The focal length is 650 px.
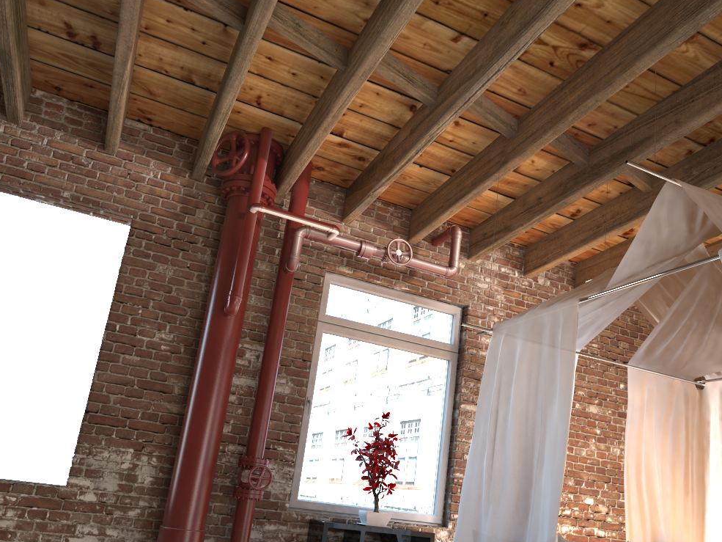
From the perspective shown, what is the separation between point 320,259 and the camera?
5002mm

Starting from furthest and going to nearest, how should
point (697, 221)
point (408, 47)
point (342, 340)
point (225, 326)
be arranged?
1. point (342, 340)
2. point (225, 326)
3. point (408, 47)
4. point (697, 221)

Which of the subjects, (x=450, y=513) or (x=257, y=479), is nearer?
(x=257, y=479)

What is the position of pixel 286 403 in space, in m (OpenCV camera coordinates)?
(-0.53, 0.94, 4.60)

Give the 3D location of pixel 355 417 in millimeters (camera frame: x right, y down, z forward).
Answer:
(-41, 1117, 4865)

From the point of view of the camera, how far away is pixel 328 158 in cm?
487

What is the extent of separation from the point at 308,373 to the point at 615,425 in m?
2.96

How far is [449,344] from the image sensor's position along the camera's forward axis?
5340mm

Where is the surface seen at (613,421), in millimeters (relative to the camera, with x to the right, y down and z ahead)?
(2307, 1368, 5718)

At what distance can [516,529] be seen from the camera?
10.4 ft

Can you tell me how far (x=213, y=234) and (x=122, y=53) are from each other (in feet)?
4.70

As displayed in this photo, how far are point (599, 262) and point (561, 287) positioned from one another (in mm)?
407

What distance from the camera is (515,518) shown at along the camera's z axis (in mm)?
3191

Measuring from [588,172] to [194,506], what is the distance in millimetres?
3299

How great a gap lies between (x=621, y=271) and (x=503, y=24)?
1.39 m

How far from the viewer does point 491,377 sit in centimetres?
368

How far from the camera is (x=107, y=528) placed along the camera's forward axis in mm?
3948

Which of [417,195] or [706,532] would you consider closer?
[706,532]

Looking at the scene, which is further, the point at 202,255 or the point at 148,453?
the point at 202,255

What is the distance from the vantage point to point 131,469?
409cm

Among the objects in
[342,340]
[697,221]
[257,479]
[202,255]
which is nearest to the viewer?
[697,221]

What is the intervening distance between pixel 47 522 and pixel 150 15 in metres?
2.99

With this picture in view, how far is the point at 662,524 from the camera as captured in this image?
13.1ft
